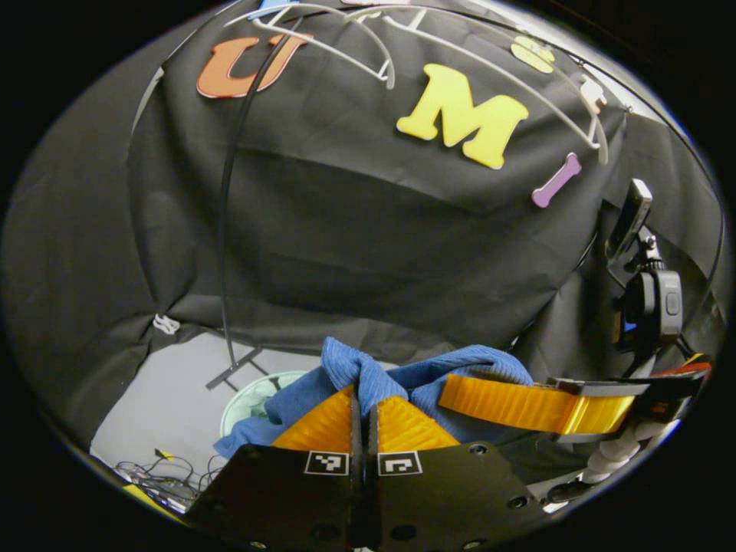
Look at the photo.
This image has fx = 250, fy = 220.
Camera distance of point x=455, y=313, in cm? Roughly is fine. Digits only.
86
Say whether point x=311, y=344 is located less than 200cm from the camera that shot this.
Yes
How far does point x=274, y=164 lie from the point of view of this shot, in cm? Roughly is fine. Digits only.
52
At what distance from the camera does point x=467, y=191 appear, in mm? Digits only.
582
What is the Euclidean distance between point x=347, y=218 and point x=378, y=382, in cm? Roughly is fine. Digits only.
55
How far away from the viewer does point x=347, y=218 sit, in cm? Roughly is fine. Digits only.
63
